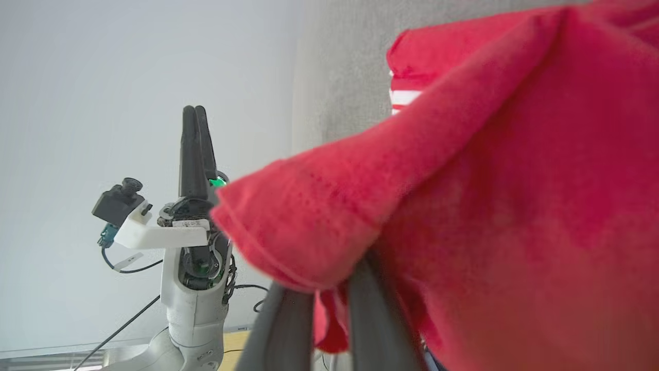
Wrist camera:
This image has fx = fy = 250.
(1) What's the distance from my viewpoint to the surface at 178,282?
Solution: I'd estimate 0.256 m.
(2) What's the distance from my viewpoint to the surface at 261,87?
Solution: I'd estimate 0.660 m.
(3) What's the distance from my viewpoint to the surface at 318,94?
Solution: I'd estimate 0.385 m.
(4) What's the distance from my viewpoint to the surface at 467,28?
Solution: I'd estimate 0.129 m.
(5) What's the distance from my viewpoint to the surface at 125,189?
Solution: I'd estimate 0.253 m.
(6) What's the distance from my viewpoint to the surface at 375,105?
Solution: I'd estimate 0.227 m.
